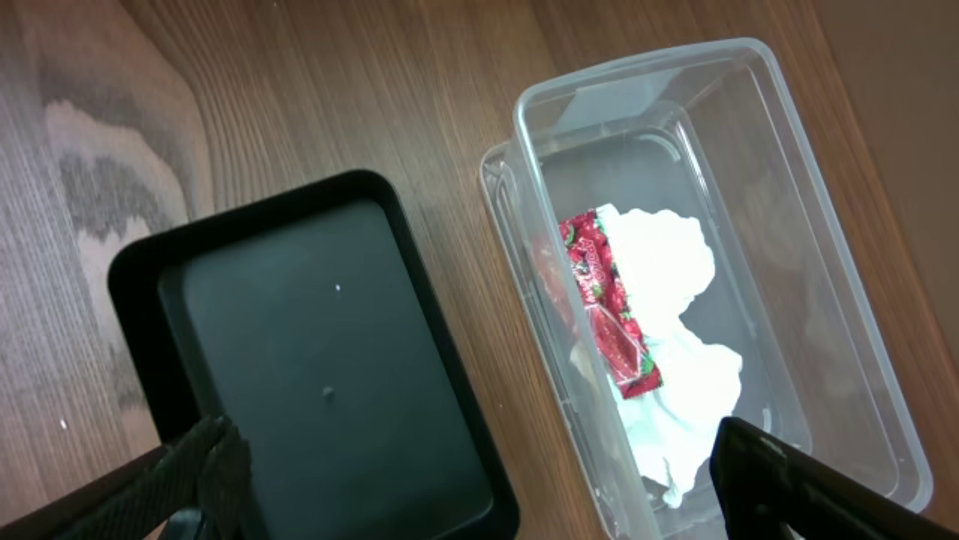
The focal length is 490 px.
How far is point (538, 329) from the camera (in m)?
0.377
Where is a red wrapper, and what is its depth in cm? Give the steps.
Location: (618, 332)
Edge pixels: (573, 218), (641, 393)
Apparent span = √((641 - 573)² + (393 - 218)²) = 188 px
Actual span ≈ 13.5 cm
Depth = focal length × actual span / apparent span = 490 × 13.5 / 188 = 35.2 cm
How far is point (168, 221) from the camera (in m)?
0.345
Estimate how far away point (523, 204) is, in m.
0.357
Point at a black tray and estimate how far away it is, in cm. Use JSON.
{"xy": [285, 324], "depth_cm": 34.8}
